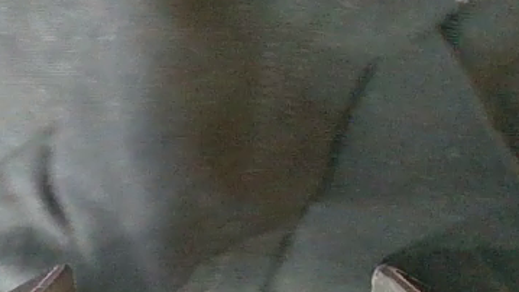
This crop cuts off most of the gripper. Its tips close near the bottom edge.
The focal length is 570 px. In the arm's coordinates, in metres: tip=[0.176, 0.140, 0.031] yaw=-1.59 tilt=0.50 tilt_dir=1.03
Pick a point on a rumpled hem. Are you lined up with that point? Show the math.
Rumpled hem: at (230, 219)
Going straight down, the gripper lands at: (249, 242)
Gap right in the image ≈ -0.005 m
Gap up in the image ≈ 0.009 m
Image right, in the arm's axes = (cos(yaw), sin(yaw)) = (cos(-1.59), sin(-1.59)) = (-0.019, -1.000)
Image up, in the arm's axes = (-sin(yaw), cos(yaw)) = (1.000, -0.019)
Move = gap right * image right + gap up * image up = -0.005 * (-0.019, -1.000) + 0.009 * (1.000, -0.019) = (0.009, 0.005) m
Goal = tip + move = (0.176, 0.140) + (0.009, 0.005) = (0.185, 0.145) m
Distance to move = sqrt(0.009^2 + 0.005^2) = 0.010 m
Lined up (within 0.02 m)? 0.010 < 0.02, so yes
